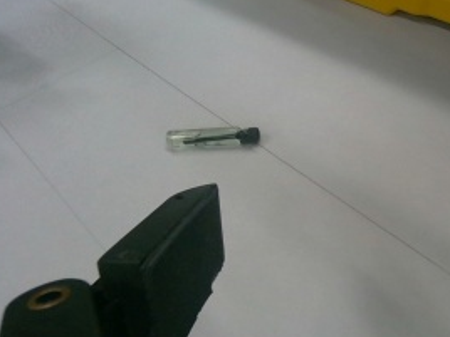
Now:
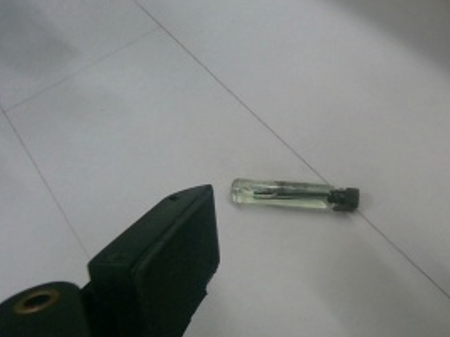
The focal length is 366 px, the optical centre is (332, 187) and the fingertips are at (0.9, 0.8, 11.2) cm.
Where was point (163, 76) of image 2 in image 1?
[119, 79]
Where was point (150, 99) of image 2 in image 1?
[109, 94]
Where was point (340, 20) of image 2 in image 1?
[255, 32]
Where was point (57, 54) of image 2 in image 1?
[36, 72]
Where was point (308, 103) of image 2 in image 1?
[227, 85]
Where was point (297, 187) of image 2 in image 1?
[213, 132]
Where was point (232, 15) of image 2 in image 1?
[173, 36]
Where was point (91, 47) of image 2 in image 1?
[63, 66]
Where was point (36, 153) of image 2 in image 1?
[18, 136]
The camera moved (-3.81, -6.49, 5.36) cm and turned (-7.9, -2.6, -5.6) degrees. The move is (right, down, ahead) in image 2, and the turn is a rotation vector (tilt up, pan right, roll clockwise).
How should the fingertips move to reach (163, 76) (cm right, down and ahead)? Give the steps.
Same point in image 1: (119, 79)
Lens distortion: small
Without the rotation = (119, 79) rotated by (7.9, 2.6, 5.6) degrees = (144, 4)
Disparity in y = 4 - 76 = -72 px
Pixels from centre = 4 - 187 = -183 px
Depth = (focal length · move down - pixels from centre · move ahead) / disparity = (366 · (-6.49) - (-183) · 5.36) / (-72) = (-2375.34 - (-980.88)) / (-72) = -1394.46 / (-72) = 19.4 cm
Right of the camera = (x - centre x) · depth / focal length = (163 - 332) · 19.4 / 366 = -9.0 cm
Down from the camera = (y - centre y) · depth / focal length = (76 - 187) · 19.4 / 366 = -5.9 cm
Offset = (right, down, depth) - fingertips = (-9.0, -5.9, 19.4) - (0.9, 0.8, 11.2) = (-9.9, -6.7, 8.2) cm
Is that point where the fingertips would close? no
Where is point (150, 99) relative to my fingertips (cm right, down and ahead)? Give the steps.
Same point in image 1: (109, 94)
Lens distortion: small
Without the rotation = (109, 94) rotated by (7.9, 2.6, 5.6) degrees = (134, 20)
Disparity in y = 20 - 99 = -79 px
Pixels from centre = 20 - 187 = -167 px
Depth = (focal length · move down - pixels from centre · move ahead) / disparity = (366 · (-6.49) - (-167) · 5.36) / (-79) = (-2375.34 - (-895.12)) / (-79) = -1480.22 / (-79) = 18.7 cm
Right of the camera = (x - centre x) · depth / focal length = (150 - 332) · 18.7 / 366 = -9.3 cm
Down from the camera = (y - centre y) · depth / focal length = (99 - 187) · 18.7 / 366 = -4.5 cm
Offset = (right, down, depth) - fingertips = (-9.3, -4.5, 18.7) - (0.9, 0.8, 11.2) = (-10.2, -5.3, 7.5) cm
Is that point where the fingertips would close? no
